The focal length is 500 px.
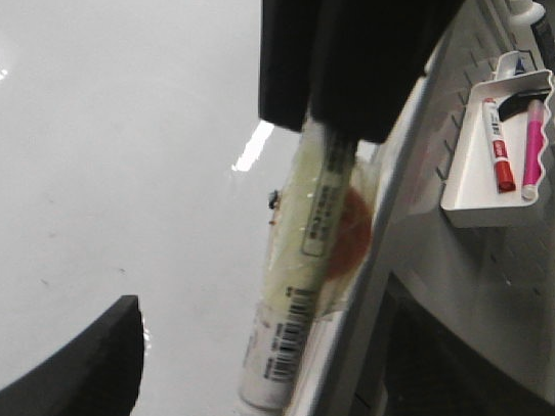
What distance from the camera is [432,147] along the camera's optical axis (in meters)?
0.50

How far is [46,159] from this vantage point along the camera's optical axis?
0.935 ft

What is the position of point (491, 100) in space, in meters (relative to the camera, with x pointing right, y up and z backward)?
(0.245, 0.124, -0.586)

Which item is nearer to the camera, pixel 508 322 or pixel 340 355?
pixel 340 355

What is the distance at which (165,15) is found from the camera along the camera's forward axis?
1.190 ft

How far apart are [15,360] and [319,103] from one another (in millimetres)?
203

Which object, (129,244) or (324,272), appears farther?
(129,244)

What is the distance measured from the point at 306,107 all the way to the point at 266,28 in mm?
22

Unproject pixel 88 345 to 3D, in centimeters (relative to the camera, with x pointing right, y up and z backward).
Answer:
(-3.2, -2.3, -8.6)

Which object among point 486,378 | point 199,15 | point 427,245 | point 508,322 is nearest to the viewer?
point 486,378

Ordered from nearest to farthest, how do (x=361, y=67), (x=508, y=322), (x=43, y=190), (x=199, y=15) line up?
(x=361, y=67), (x=43, y=190), (x=199, y=15), (x=508, y=322)

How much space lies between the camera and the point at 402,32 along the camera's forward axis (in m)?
0.11

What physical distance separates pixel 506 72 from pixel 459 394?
67.9 cm

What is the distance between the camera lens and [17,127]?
28.8cm

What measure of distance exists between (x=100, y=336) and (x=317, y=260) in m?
0.06

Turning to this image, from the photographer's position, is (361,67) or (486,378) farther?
(361,67)

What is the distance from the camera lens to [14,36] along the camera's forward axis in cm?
31.4

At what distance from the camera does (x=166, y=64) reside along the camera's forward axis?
34.3cm

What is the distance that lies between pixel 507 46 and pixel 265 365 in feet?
2.29

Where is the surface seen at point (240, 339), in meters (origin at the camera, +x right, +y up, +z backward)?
(-0.020, -0.071, -0.274)

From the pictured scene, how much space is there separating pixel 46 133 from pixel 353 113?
0.23 meters

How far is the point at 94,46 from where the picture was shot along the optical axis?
1.084 feet

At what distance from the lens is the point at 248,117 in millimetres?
345
